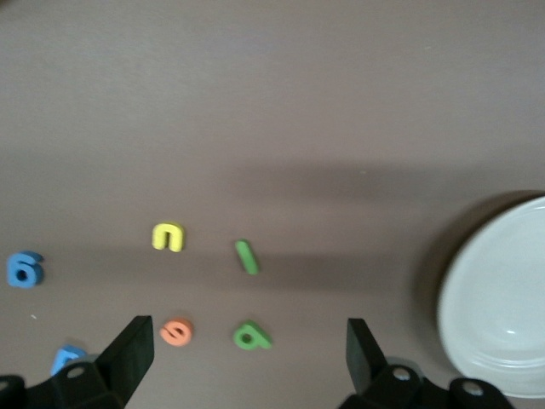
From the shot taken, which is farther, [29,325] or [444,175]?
[29,325]

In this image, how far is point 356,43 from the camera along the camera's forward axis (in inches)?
9.82

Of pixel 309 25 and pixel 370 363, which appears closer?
pixel 370 363

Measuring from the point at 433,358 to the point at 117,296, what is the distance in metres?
0.31

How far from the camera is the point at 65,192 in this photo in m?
0.27

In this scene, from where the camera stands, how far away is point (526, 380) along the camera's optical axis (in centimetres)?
31.1

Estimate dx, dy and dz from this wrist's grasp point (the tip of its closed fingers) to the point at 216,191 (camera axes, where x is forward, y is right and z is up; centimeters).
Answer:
(11.3, -3.8, 7.2)

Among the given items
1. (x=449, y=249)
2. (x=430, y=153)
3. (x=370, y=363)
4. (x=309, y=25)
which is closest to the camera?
(x=370, y=363)

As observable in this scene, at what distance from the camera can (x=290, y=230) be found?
0.939 feet

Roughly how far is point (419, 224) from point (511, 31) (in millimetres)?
162

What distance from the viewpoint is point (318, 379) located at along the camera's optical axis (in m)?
0.33

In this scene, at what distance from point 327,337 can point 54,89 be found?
1.034ft

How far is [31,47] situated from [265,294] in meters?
0.27

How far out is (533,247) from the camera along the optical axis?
0.944 feet

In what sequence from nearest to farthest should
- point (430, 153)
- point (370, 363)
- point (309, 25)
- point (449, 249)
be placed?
point (370, 363), point (309, 25), point (430, 153), point (449, 249)

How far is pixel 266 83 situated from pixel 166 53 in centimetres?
7.9

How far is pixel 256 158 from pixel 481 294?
23.8 centimetres

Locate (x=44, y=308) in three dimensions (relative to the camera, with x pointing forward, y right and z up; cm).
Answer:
(30.1, -21.2, -9.5)

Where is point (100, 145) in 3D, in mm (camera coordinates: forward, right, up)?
(265, -142, 49)

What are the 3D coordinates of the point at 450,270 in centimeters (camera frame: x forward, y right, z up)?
(29.7, 15.9, -5.9)

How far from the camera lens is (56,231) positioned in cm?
28.3

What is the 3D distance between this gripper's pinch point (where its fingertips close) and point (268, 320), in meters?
0.15

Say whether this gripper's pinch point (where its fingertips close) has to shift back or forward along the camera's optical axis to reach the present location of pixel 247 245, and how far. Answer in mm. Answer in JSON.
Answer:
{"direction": "forward", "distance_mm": 119}

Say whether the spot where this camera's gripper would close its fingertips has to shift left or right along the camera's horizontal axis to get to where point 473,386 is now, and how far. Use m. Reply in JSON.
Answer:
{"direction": "right", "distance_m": 0.069}

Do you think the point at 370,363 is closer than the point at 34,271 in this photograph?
Yes

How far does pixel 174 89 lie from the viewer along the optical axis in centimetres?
25.6

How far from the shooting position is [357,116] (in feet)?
0.86
